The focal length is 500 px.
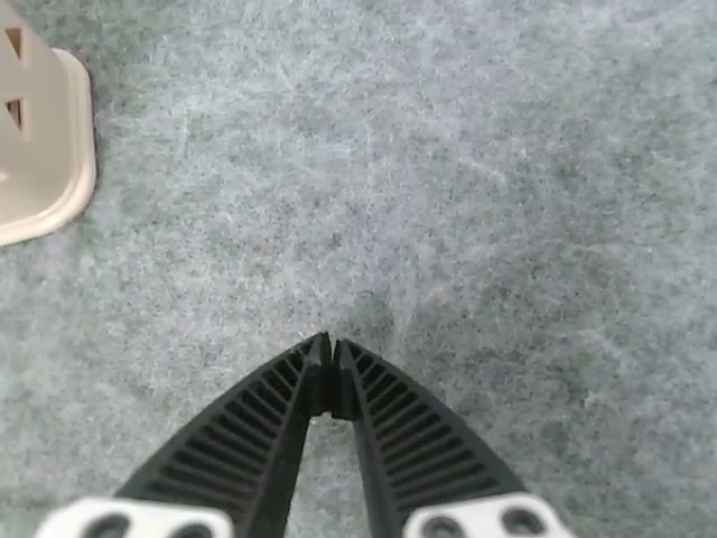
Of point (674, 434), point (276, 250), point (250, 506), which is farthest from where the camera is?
point (276, 250)

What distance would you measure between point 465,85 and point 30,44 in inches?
5.08

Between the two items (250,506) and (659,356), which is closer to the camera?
(250,506)

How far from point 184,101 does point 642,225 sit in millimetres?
148

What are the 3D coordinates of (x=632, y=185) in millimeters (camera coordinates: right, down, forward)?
(75, -24, 144)

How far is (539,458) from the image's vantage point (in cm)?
12.8

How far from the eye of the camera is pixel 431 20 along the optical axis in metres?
0.17

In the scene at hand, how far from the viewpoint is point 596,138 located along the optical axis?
0.490 feet

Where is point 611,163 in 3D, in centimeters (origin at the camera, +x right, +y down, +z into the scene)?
(7.0, -3.1, 14.7)

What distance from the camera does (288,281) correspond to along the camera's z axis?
0.15 m

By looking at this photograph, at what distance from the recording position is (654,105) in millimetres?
150

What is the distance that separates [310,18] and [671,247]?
134mm

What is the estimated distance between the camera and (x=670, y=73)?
0.15 m

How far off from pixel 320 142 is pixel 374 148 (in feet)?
0.06

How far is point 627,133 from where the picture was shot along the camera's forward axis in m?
0.15

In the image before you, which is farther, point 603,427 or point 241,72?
point 241,72

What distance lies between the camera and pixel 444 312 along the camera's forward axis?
0.464ft

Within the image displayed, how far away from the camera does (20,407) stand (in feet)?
0.49

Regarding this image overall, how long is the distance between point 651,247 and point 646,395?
0.04 meters

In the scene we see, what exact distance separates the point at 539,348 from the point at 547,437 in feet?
0.07

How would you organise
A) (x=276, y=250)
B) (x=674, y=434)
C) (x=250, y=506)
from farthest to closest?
(x=276, y=250)
(x=674, y=434)
(x=250, y=506)

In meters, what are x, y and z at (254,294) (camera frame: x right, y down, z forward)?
(-0.034, 0.007, 0.150)

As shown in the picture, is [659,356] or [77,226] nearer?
[659,356]
